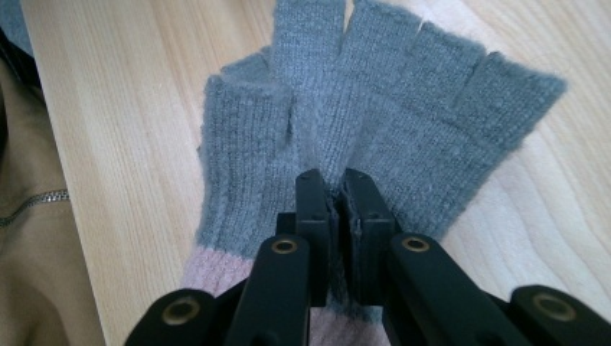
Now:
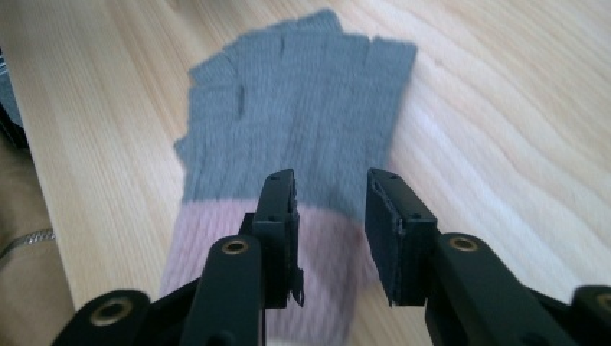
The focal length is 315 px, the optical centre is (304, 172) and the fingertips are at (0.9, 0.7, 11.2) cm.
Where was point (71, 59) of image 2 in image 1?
[94, 21]
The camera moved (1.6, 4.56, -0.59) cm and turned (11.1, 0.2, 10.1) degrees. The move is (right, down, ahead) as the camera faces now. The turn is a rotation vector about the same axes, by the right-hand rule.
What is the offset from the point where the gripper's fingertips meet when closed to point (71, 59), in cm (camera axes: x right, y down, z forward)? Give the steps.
Same point in image 1: (94, 21)
Lens distortion: small
Without the rotation = (94, 21) rotated by (-11.1, -0.2, -10.1) degrees = (88, 126)
Parallax in y = 126 − 59 = 67 px
Pixels from centre = 126 − 172 = -46 px
Depth = (focal length × move down − pixels from centre × move ahead) / parallax = (315 × 4.56 − (-46) × (-0.59)) / 67 = (1436.4 − 27.14) / 67 = 1409.26 / 67 = 21.0 cm
Right of the camera ≈ -15.8 cm
Down from the camera ≈ -7.6 cm
Offset = (right, down, depth) − fingertips = (-15.8, -7.6, 21.0) − (0.9, 0.7, 11.2) = (-16.7, -8.3, 9.8) cm
Between the fingers? no
